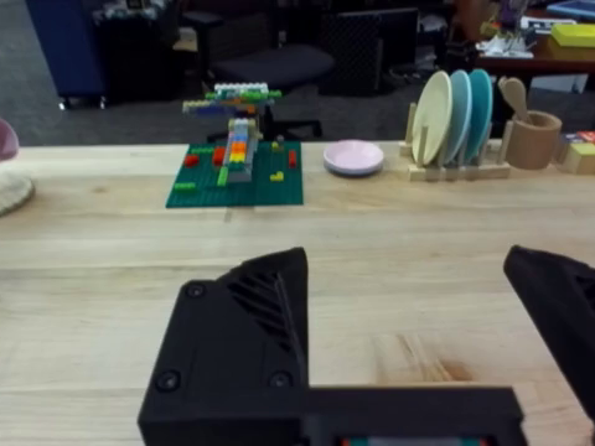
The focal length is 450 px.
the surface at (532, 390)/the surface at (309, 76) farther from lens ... the surface at (309, 76)
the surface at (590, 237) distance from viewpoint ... 0.467 meters
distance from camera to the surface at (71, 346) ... 0.368 meters
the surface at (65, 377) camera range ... 0.345 meters
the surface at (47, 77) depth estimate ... 3.726 meters
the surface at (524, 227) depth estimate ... 0.484 meters
